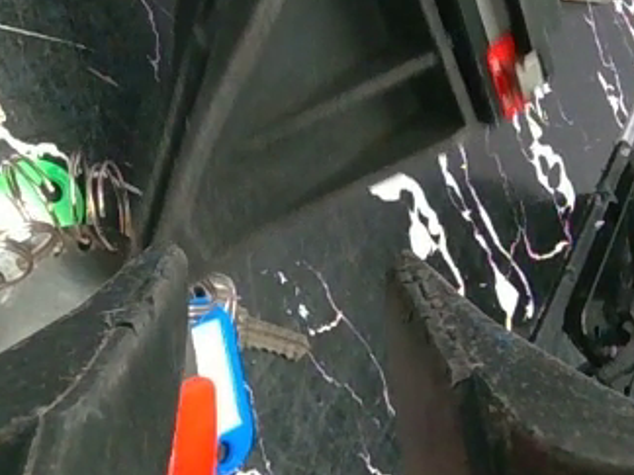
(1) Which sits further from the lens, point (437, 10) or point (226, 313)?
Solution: point (226, 313)
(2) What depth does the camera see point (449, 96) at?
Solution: 18.3 cm
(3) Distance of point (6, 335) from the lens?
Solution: 19.3 cm
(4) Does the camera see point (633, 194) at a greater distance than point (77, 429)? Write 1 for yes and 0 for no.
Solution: 1
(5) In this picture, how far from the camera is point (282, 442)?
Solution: 25.4 cm
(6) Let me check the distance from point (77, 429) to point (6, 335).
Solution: 12.5 cm
